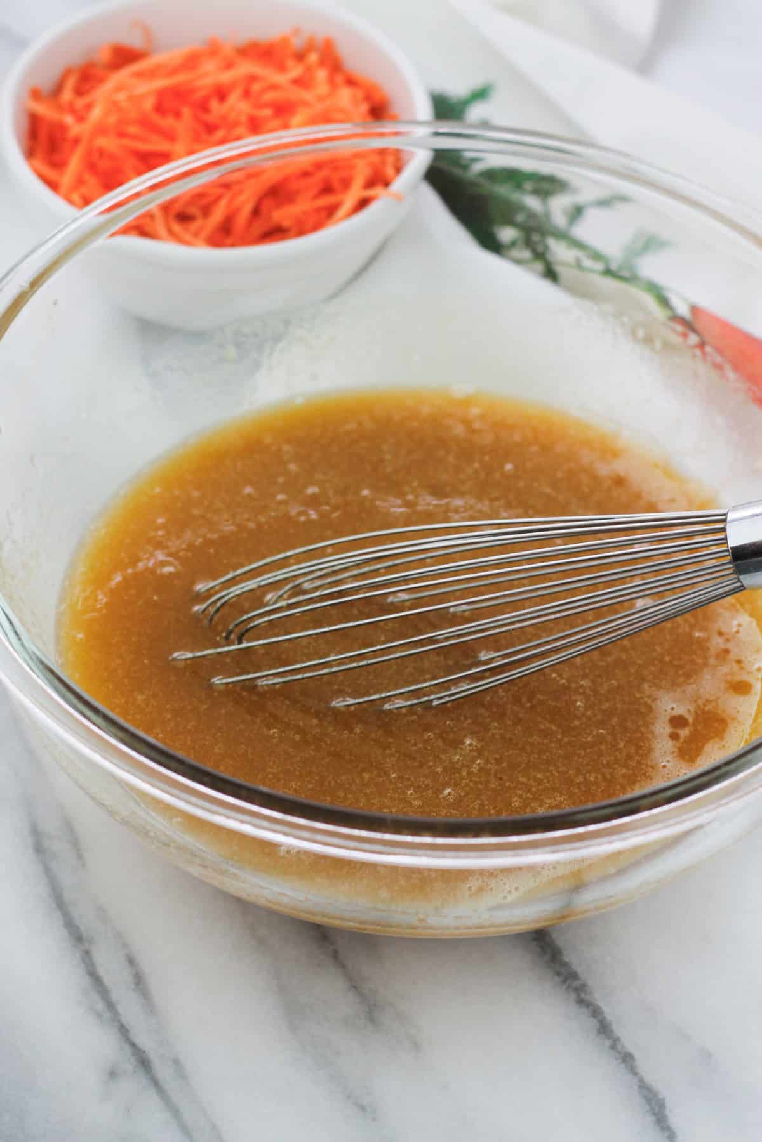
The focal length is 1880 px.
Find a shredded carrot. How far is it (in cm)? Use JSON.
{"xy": [204, 114], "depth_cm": 59.6}
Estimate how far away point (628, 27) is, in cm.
64.9
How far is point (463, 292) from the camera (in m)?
0.568
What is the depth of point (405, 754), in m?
0.459
